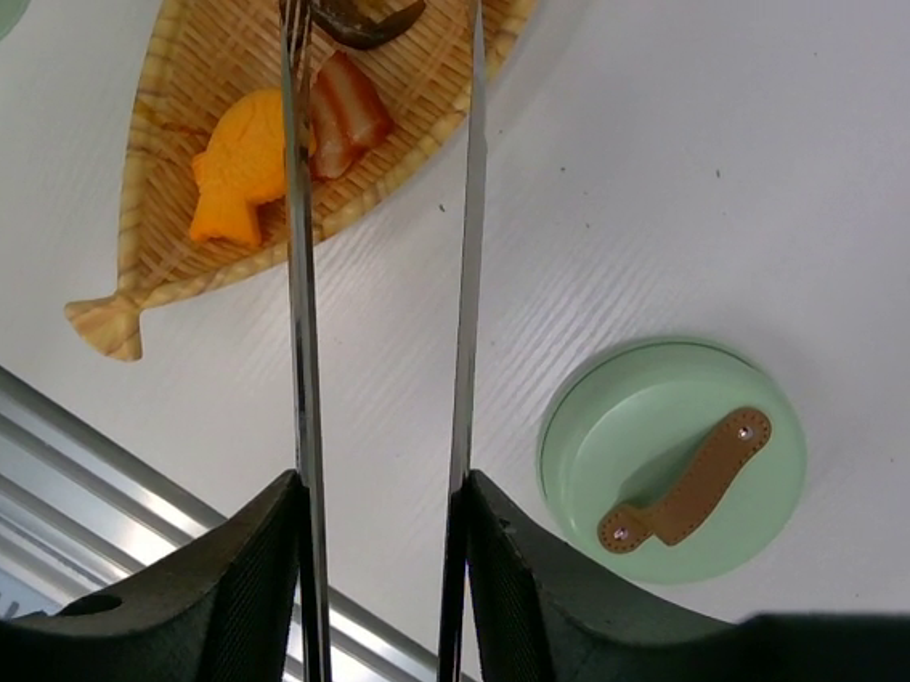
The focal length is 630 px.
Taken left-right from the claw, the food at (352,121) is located 0.5 in left.
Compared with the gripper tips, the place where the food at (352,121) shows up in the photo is higher.
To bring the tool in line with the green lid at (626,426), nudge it right.
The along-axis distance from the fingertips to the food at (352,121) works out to 5.5 in.
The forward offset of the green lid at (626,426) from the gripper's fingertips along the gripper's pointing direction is 2.8 in.
